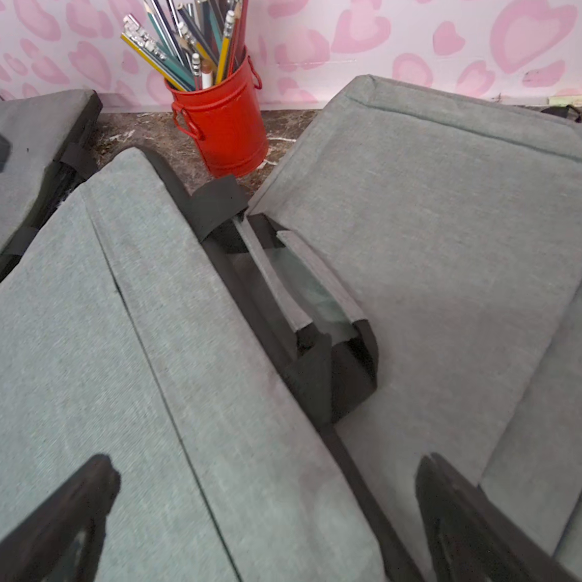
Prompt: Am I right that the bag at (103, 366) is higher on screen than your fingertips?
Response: Yes.

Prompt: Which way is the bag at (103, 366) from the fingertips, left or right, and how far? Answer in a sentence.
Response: Measured left/right from the fingertips, the bag at (103, 366) sits 11.1 centimetres to the left.

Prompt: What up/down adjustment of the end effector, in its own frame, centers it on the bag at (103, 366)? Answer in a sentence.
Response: The up/down move of the end effector in its own frame that lines it up with the bag at (103, 366) is 6.9 centimetres down.

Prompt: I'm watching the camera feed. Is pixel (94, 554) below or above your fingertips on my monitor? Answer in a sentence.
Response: Pixel (94, 554) appears below the fingertips in the picture.

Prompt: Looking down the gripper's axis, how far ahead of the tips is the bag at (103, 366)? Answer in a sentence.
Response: In the pointing direction, the distance still to close between the jaws and the bag at (103, 366) is 12.2 centimetres.

